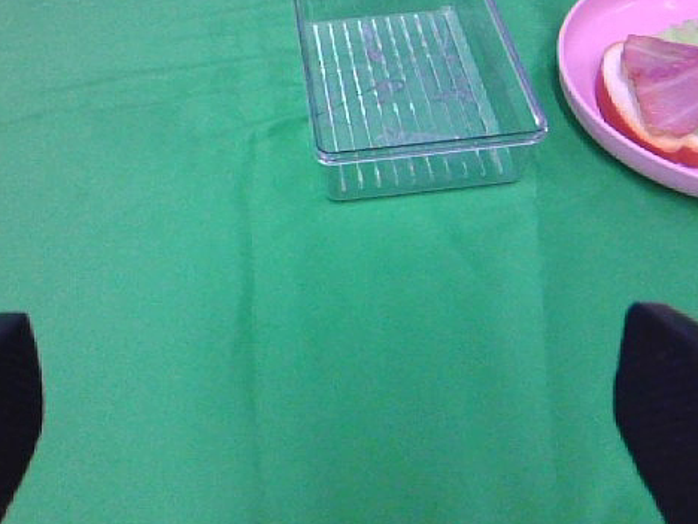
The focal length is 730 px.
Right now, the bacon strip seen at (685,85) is 16.3 inches from the gripper tips.
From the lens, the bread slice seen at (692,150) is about 17.3 inches away.
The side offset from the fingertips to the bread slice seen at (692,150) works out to 8.7 inches right.
